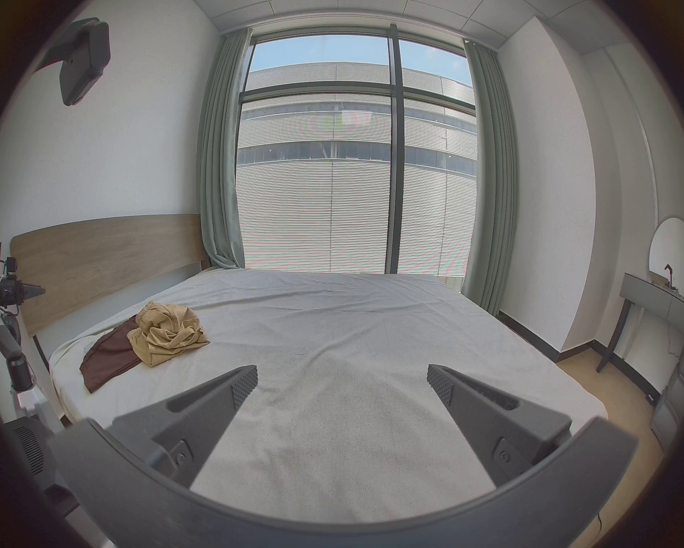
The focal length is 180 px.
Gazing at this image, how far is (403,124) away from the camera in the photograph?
1.196m

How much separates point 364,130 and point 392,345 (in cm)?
162.6

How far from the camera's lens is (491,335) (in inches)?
23.44

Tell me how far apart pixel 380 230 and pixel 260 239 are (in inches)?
41.03

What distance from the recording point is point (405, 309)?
33.34 inches

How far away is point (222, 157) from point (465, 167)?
2055 mm

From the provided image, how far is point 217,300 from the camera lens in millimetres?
831

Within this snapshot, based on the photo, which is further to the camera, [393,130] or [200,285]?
[393,130]

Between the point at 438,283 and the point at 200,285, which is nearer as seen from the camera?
the point at 200,285

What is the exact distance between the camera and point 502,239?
129.1 centimetres

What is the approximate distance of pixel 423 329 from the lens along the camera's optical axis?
0.672 meters

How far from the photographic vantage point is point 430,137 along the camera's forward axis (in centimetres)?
124.4

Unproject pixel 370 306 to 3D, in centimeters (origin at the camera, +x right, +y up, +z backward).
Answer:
(13.8, -15.2, -87.6)

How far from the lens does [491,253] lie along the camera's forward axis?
4.360ft

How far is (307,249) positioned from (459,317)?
123.1 cm

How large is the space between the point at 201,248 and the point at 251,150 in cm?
93.9

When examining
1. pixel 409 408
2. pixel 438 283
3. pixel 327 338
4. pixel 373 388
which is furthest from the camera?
pixel 438 283

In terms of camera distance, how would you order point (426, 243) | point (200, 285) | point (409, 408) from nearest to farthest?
1. point (409, 408)
2. point (200, 285)
3. point (426, 243)

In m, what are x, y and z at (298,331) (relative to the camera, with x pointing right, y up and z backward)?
(-0.157, -0.208, -0.645)

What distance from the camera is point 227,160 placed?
1196mm

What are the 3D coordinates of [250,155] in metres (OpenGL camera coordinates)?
(-0.783, 1.019, -1.319)

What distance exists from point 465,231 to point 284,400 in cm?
174.9

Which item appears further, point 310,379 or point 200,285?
point 200,285
